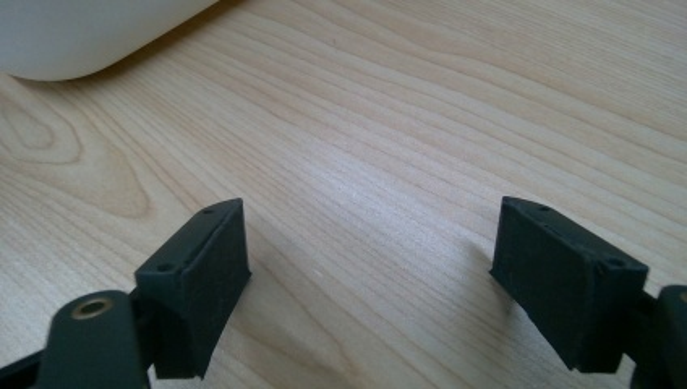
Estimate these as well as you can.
depth reading for pixel (363, 166) (centimetres): 12.4
farther one between pixel (665, 51) and pixel (153, 162): pixel (665, 51)
depth to pixel (329, 371) (centimetres): 9.2
